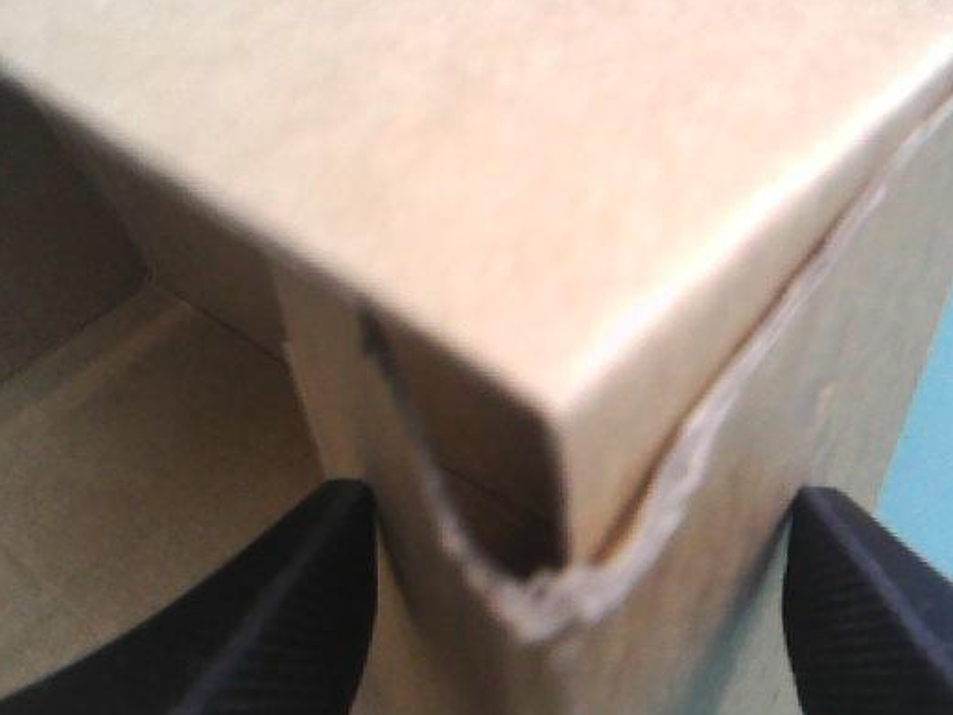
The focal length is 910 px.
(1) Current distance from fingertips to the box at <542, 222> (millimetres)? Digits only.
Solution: 55
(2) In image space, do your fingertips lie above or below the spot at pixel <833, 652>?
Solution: above
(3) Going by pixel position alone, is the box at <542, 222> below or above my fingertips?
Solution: above
